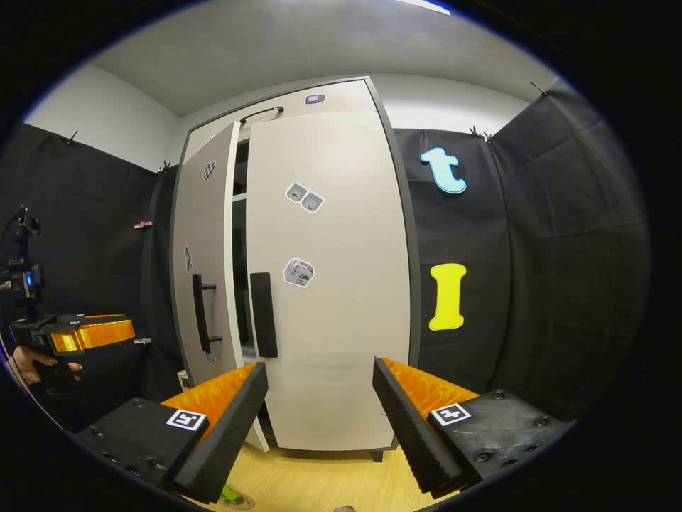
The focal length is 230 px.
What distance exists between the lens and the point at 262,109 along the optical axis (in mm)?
439

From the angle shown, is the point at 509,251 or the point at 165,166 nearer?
the point at 165,166

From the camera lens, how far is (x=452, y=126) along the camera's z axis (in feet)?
3.743

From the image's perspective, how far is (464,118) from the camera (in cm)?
115.2

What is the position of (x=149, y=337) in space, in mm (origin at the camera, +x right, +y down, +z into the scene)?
(-732, 361, 597)

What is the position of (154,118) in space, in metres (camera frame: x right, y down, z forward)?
(-1.536, -1.392, 1.094)

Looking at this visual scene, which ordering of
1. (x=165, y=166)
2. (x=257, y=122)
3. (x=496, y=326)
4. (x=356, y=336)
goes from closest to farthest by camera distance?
1. (x=356, y=336)
2. (x=257, y=122)
3. (x=165, y=166)
4. (x=496, y=326)

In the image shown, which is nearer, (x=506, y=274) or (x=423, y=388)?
(x=423, y=388)

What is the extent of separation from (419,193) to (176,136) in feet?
7.148

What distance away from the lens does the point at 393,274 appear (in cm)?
33.9

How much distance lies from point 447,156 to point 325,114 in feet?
3.019

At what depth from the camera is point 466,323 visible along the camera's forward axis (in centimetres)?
89.2

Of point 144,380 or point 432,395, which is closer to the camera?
point 432,395

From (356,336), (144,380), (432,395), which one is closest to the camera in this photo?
(432,395)

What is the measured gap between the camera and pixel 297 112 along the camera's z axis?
0.416 m

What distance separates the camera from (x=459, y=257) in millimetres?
940

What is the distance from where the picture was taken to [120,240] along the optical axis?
572mm

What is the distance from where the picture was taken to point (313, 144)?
372mm

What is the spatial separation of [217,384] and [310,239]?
0.281 meters

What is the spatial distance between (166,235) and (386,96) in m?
1.703

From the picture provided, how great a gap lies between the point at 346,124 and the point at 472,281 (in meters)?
0.898

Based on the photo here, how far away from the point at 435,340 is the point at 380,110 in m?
0.990

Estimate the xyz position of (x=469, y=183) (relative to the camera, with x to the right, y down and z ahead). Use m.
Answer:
(0.665, -0.414, 0.982)
